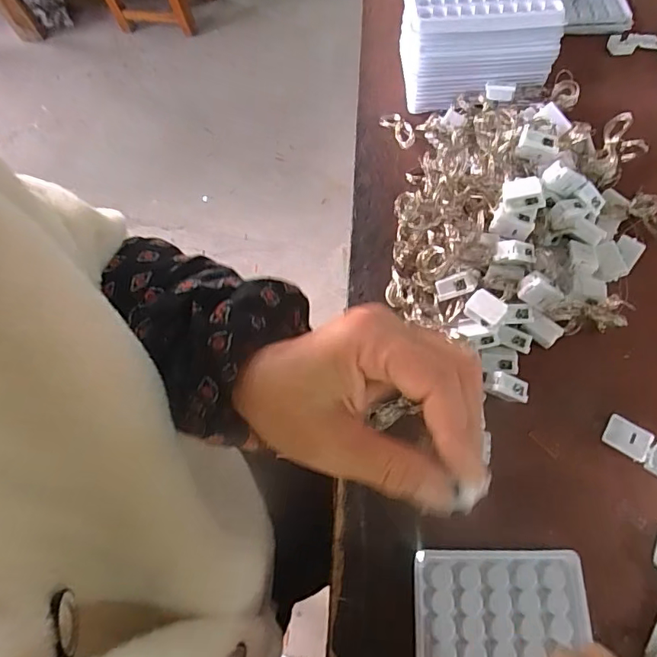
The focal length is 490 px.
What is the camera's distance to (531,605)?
11.23 inches

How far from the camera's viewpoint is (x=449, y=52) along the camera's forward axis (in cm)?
37.7

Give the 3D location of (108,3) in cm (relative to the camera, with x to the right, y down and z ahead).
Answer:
(-73.4, -111.1, 163.1)

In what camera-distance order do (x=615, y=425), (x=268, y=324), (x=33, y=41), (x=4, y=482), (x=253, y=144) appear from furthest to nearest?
(x=33, y=41) > (x=253, y=144) > (x=615, y=425) > (x=268, y=324) > (x=4, y=482)

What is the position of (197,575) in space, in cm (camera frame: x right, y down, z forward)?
(-5.7, 11.2, 26.0)

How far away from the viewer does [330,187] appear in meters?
1.32

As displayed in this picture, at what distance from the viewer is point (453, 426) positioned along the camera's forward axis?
206mm

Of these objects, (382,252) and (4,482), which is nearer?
(4,482)

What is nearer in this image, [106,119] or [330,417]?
[330,417]

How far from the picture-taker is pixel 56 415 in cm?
22.0

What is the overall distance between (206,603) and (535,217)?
0.29 m

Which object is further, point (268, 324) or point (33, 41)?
point (33, 41)

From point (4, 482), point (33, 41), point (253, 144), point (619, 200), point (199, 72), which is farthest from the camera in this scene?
point (33, 41)

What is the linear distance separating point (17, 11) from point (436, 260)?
6.543 ft

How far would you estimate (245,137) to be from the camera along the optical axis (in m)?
1.44

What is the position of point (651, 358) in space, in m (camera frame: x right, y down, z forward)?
(0.235, 0.021, 0.329)

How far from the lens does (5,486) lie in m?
0.22

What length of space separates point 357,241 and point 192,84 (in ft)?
4.68

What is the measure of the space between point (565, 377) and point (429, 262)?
12.5 centimetres

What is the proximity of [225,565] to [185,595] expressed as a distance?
2.4 centimetres

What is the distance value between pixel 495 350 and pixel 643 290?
138 mm

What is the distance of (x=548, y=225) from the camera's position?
321 mm

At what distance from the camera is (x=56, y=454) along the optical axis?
0.734 feet
